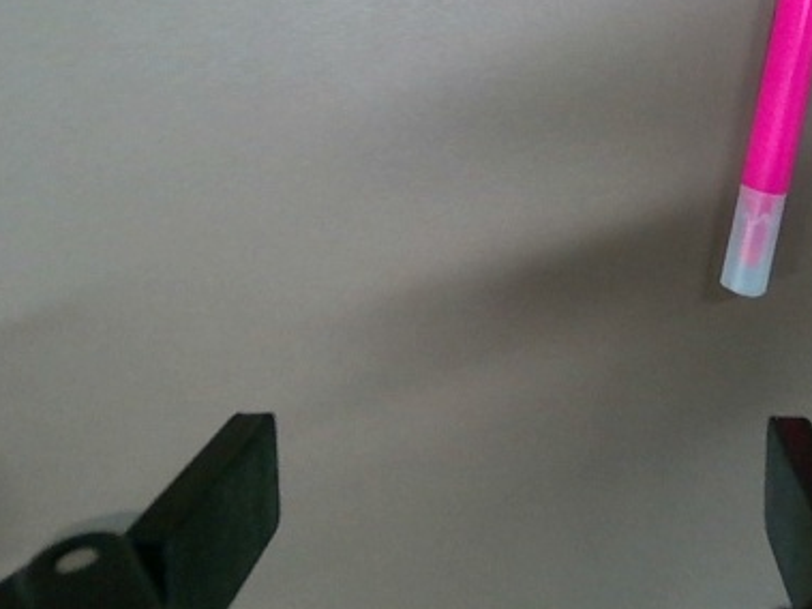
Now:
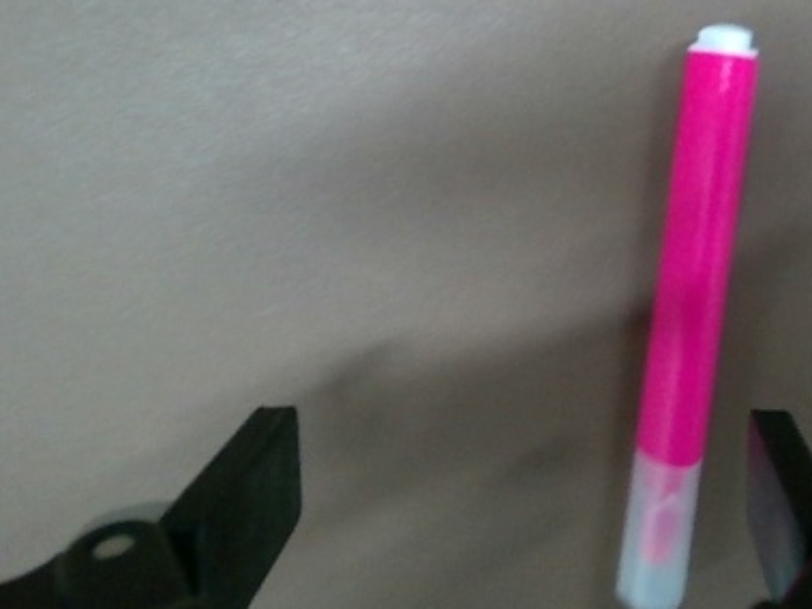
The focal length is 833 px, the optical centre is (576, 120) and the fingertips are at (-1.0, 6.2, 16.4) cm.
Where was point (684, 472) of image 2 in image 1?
[774, 199]
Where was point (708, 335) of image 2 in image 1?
[796, 116]
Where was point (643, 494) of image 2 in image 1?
[745, 213]
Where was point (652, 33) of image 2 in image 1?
out of view
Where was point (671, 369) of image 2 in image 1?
[771, 127]
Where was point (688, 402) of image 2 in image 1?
[781, 151]
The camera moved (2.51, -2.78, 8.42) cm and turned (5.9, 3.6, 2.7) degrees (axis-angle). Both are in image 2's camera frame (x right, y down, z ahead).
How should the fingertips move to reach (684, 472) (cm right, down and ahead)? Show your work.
In image 1: (774, 199)
Lens distortion: small
Corrected for the turn = (774, 199) rotated by (-5.9, -3.6, -2.7) degrees = (727, 277)
Shift in y = 277 - 472 = -195 px
Pixels from centre = 277 - 120 = 157 px
Depth = (focal length * move down - pixels from centre * move ahead) / shift = (833 * (-2.78) - 157 * 8.42) / (-195) = (-2315.74 - 1321.94) / (-195) = -3637.68 / (-195) = 18.7 cm
Right of the camera = (x - centre x) * depth / focal length = (684 - 576) * 18.7 / 833 = 2.4 cm
Down from the camera = (y - centre y) * depth / focal length = (472 - 120) * 18.7 / 833 = 7.9 cm
From the fingertips = (right, down, depth) - fingertips = (2.4, 7.9, 18.7) - (-1.0, 6.2, 16.4) = (3.4, 1.7, 2.3) cm
Between the fingers? no
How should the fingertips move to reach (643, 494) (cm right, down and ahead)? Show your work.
In image 1: (745, 213)
Lens distortion: small
Corrected for the turn = (745, 213) rotated by (-5.9, -3.6, -2.7) degrees = (700, 293)
Shift in y = 293 - 494 = -201 px
Pixels from centre = 293 - 120 = 173 px
Depth = (focal length * move down - pixels from centre * move ahead) / shift = (833 * (-2.78) - 173 * 8.42) / (-201) = (-2315.74 - 1456.66) / (-201) = -3772.4 / (-201) = 18.8 cm
Right of the camera = (x - centre x) * depth / focal length = (643 - 576) * 18.8 / 833 = 1.5 cm
Down from the camera = (y - centre y) * depth / focal length = (494 - 120) * 18.8 / 833 = 8.4 cm
From the fingertips = (right, down, depth) - fingertips = (1.5, 8.4, 18.8) - (-1.0, 6.2, 16.4) = (2.5, 2.2, 2.4) cm
Between the fingers? no
